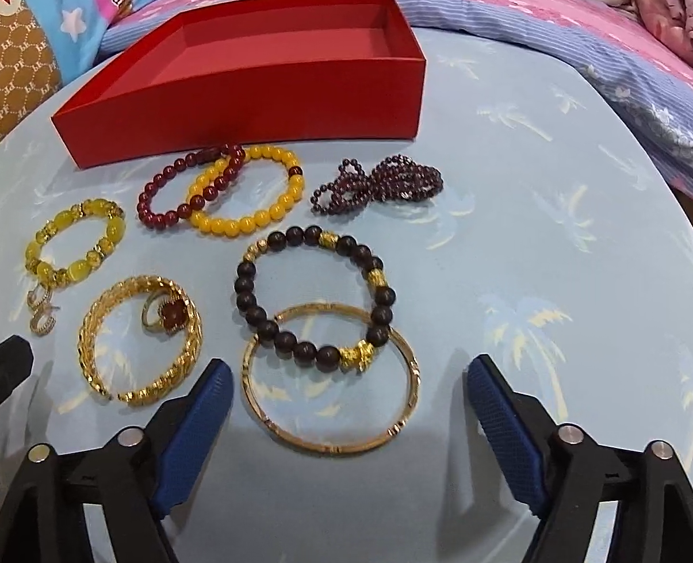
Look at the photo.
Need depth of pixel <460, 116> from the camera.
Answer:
It's roughly 20.8 centimeters from the lens.
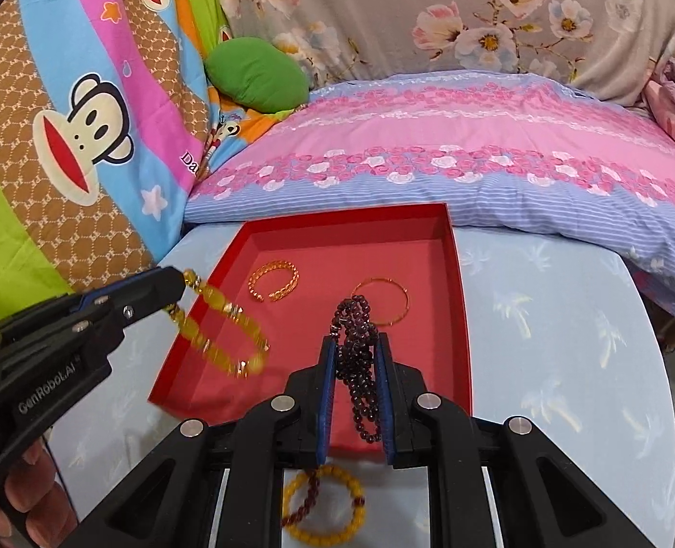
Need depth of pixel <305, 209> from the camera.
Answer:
It's roughly 39.5 centimeters from the lens.
